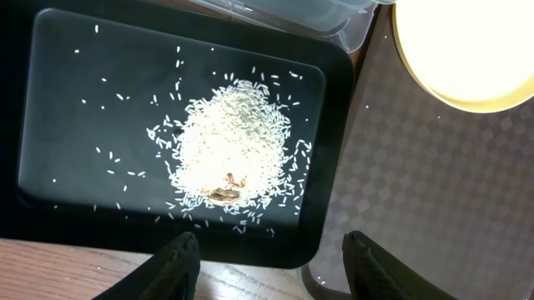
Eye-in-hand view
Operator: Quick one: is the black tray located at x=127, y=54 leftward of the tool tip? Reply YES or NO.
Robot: YES
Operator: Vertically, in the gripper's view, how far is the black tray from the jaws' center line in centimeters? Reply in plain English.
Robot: Should be 4.6 centimetres up.
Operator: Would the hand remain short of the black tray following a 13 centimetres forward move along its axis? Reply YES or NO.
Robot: YES
